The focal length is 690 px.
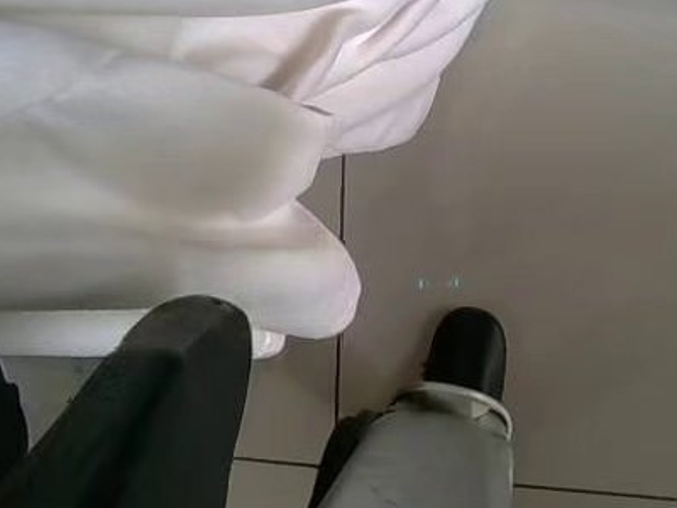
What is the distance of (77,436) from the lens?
0.218ft

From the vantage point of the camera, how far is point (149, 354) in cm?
7.7

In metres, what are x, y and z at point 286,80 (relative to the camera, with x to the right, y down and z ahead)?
(-0.013, -0.046, 0.182)

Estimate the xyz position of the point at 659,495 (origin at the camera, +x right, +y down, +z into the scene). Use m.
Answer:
(0.284, 0.214, 0.583)

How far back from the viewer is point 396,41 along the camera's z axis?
0.777ft

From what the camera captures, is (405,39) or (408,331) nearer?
(405,39)

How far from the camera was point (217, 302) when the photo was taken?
3.91 inches

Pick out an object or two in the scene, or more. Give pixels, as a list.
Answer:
- white printed garment (110,115)

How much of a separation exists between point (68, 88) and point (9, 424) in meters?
0.294

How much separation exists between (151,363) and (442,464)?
17.6 cm

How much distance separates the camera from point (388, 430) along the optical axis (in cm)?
25.8

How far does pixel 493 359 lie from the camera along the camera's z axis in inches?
23.27

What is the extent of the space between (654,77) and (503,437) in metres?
0.394

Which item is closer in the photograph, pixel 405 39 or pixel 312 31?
pixel 312 31

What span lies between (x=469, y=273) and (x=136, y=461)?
22.60 inches

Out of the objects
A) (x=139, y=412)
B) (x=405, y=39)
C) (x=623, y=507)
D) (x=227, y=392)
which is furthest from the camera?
(x=623, y=507)

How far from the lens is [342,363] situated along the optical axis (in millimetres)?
658

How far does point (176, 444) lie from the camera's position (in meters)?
0.073
